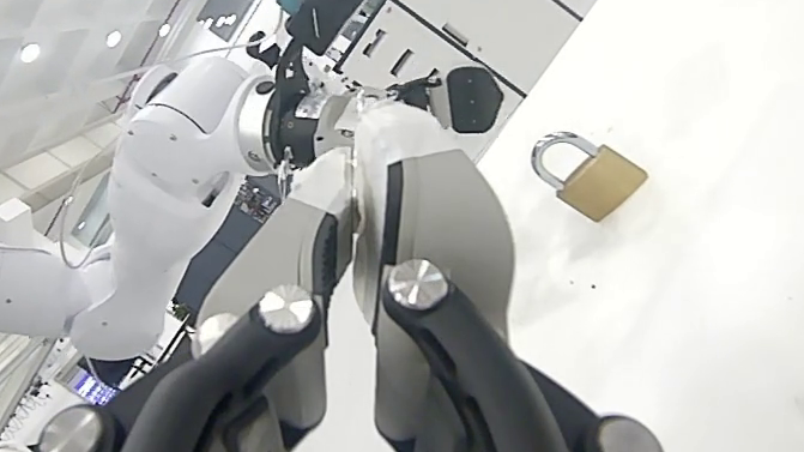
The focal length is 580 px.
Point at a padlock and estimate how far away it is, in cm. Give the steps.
Location: (606, 178)
Edges: (563, 200), (601, 146)
Span in pixels = sqrt((601 - 563)^2 + (200 - 146)^2) = 66 px
Physical span: about 4.2 cm
Distance from the camera = focal length * physical span / span in pixels = 580 * 4.2 / 66 = 36.9 cm
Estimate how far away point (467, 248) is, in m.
0.100
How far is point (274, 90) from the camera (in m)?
0.418
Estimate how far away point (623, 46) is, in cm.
49.8
